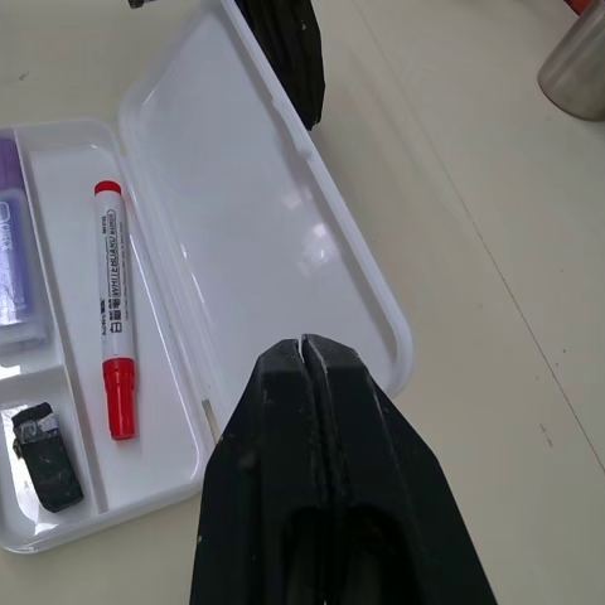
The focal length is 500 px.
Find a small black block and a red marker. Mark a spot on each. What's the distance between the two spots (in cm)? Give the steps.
Small black block: pixel (44, 458), depth ≈ 18.6 cm
Red marker: pixel (112, 328), depth ≈ 21.7 cm
Offset in the image plane ≈ 5.0 cm
Depth offset = 21.7 - 18.6 = 3.1 cm
Total distance = sqrt(offset in the image plane^2 + depth offset^2) = sqrt(5.0^2 + 3.1^2) = 5.9 cm
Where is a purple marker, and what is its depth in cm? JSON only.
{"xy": [3, 241], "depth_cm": 22.4}
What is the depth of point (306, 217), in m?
0.185
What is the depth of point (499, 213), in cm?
32.9
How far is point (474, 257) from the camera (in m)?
0.305
